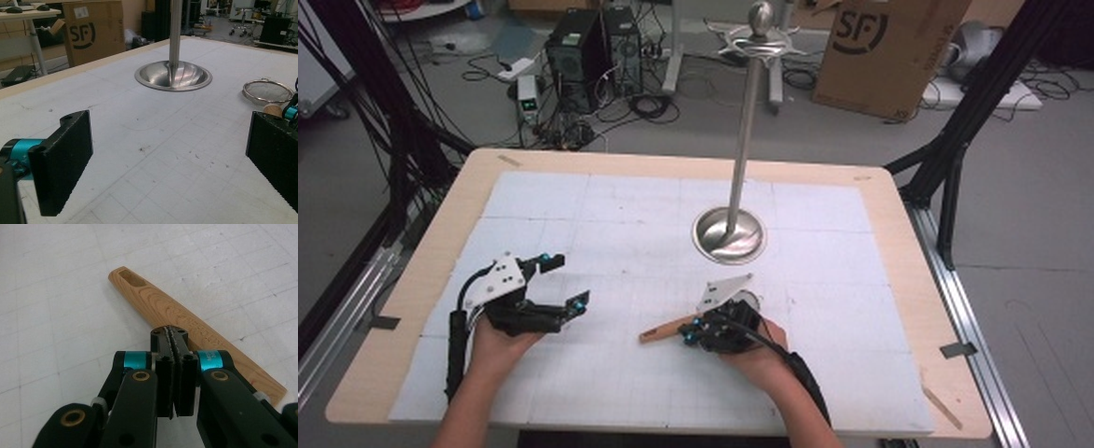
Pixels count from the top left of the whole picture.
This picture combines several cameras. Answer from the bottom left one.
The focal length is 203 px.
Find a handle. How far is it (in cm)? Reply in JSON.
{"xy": [158, 303], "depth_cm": 11.0}
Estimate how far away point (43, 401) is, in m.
0.11
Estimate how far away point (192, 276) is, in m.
0.14
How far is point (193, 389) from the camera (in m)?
0.07
